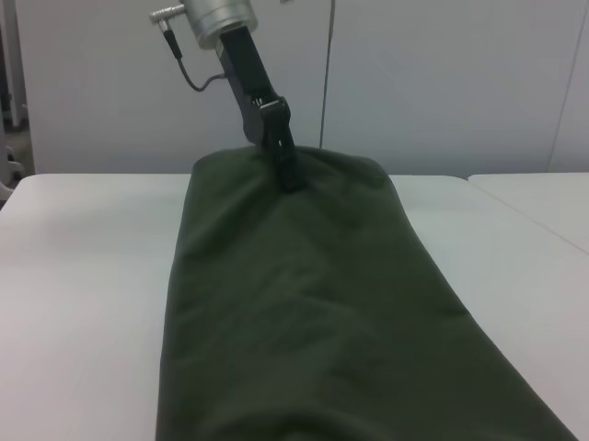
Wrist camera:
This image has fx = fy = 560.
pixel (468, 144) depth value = 34.8 in
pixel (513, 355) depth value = 15.8 in
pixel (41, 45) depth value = 28.1 in
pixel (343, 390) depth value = 13.2 in
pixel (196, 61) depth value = 30.0 in
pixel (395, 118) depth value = 33.3 in
